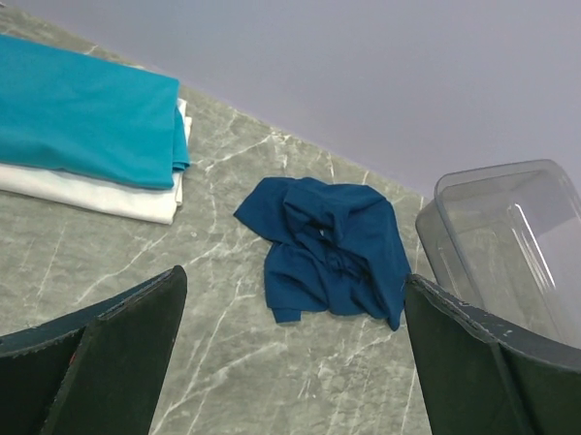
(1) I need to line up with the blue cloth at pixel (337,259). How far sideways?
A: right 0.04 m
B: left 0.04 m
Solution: A
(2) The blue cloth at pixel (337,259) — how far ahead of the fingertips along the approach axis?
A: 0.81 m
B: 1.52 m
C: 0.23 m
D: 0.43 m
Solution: C
